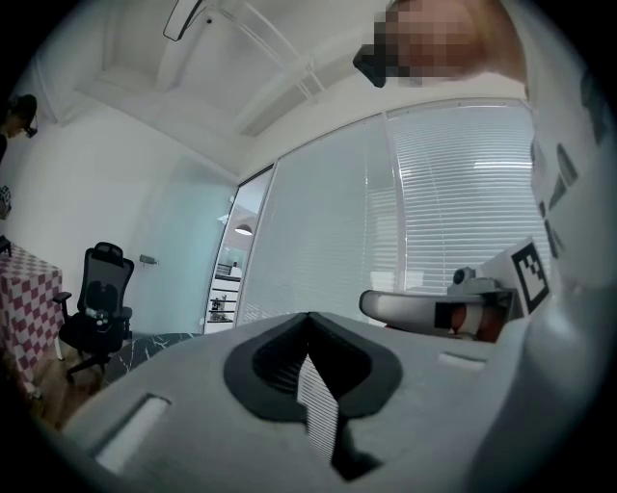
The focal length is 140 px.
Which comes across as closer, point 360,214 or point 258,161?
point 360,214

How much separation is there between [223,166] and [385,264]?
2.432 m

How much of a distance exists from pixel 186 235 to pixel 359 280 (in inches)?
76.65

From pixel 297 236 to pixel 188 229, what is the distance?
1522 mm

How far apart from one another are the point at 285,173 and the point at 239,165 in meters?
1.416

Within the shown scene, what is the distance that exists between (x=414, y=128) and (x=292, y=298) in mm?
1254

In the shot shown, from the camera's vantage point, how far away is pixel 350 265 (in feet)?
2.230

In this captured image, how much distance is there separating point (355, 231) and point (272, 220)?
0.698 m

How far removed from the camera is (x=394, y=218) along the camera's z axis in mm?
606

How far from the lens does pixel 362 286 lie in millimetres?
617

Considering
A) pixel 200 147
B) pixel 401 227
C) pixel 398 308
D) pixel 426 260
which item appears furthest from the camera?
pixel 200 147

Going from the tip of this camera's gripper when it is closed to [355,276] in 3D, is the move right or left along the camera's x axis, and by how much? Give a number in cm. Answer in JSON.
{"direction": "right", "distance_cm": 21.4}

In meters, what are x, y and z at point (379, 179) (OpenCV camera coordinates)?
(0.385, -0.342, 0.699)

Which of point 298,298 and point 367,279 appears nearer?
point 367,279

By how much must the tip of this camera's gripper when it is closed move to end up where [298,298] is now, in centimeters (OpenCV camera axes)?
(-5.9, 25.7, 68.5)

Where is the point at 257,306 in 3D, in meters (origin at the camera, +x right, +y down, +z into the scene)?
(-0.356, 0.458, 0.974)

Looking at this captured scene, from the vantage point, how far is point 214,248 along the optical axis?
1794 mm

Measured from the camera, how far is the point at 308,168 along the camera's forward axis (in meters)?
1.085

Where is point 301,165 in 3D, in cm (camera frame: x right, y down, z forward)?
(-5.2, -66.7, 115.4)

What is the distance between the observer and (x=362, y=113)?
88.9 centimetres

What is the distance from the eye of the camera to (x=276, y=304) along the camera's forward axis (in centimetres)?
87.7

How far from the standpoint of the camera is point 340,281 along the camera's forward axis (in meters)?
0.685

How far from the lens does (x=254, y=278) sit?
1086mm

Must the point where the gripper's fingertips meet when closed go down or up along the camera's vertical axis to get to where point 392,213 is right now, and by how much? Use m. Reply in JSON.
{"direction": "up", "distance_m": 0.194}

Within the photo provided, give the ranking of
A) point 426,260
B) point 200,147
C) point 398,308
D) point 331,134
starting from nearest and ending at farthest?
point 398,308 < point 426,260 < point 331,134 < point 200,147

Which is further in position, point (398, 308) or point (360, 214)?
point (360, 214)

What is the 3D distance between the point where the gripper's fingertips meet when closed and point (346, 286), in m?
0.598
